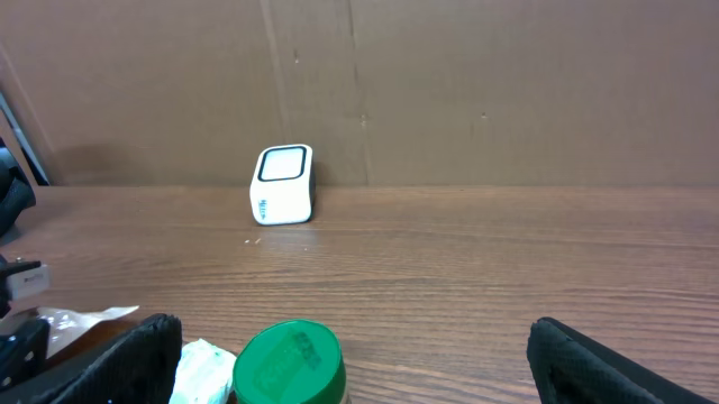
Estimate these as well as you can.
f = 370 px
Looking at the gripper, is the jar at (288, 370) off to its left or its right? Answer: My answer: left.
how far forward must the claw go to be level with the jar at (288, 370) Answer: Still 80 mm.
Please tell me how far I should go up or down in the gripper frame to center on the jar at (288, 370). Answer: The gripper should go 107 mm down.
